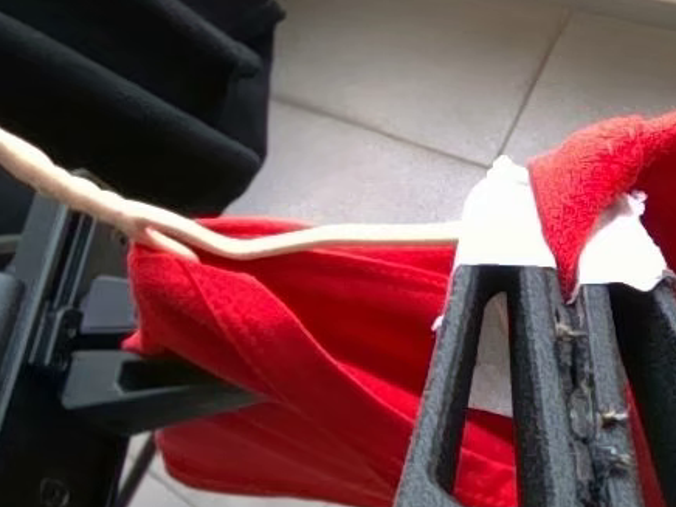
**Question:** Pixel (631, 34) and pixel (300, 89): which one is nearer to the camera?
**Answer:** Pixel (631, 34)

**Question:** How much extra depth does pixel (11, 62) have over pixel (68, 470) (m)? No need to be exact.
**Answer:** 0.4m

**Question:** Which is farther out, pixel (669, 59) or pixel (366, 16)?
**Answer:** Pixel (366, 16)

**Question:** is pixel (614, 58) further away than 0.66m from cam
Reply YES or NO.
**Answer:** YES

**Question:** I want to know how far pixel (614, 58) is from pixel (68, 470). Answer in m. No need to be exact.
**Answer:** 1.2m

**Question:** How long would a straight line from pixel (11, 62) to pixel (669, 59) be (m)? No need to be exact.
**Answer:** 0.9m

